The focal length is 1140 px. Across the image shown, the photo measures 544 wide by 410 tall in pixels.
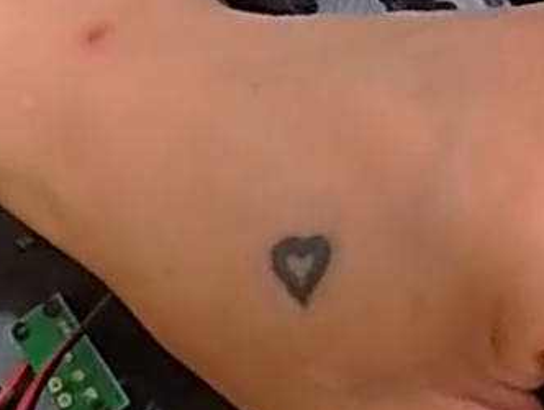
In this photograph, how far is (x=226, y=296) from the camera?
0.479 feet

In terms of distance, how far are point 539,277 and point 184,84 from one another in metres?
0.058

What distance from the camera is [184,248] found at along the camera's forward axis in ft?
0.488

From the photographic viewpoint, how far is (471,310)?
0.128 metres

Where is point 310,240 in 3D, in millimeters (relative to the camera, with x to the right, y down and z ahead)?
(5, 4, 139)

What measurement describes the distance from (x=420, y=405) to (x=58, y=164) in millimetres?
60

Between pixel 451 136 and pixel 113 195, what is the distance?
48mm

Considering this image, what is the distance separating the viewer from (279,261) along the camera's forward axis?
5.52 inches

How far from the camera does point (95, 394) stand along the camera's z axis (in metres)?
0.253

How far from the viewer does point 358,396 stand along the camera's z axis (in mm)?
146

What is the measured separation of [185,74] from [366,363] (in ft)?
0.155

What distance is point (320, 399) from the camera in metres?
0.148

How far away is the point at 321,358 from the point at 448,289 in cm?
2.2

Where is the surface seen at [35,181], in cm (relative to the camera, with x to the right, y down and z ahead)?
(-3.4, -0.3, 16.4)

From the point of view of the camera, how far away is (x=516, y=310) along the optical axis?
4.91 inches

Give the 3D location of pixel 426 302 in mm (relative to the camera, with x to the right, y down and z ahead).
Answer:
(18, 11, 130)

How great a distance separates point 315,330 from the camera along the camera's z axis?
140 mm
